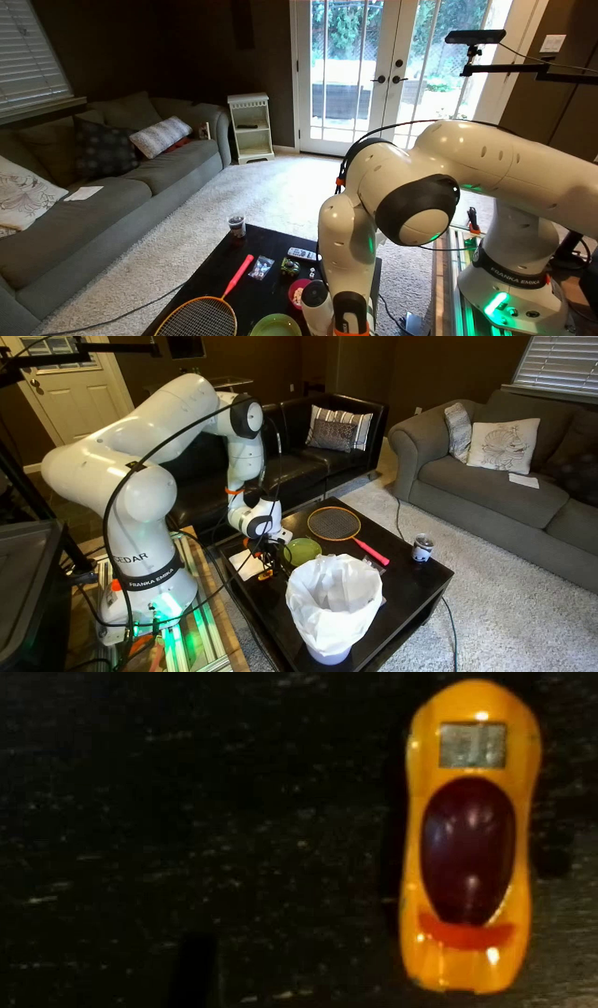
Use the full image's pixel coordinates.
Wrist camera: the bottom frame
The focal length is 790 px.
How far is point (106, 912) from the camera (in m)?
0.21
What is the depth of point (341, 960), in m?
0.21
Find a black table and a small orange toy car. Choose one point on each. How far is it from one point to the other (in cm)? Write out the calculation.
Black table: at (23, 797), depth ≈ 20.9 cm
Small orange toy car: at (470, 959), depth ≈ 17.9 cm
Offset in the image plane ≈ 11.8 cm
Depth offset = 20.9 − 17.9 = 3.0 cm
Distance = √(offset in the image plane² + depth offset²) = √(11.8² + 3.0²) = 12.2 cm
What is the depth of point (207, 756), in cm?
20.1
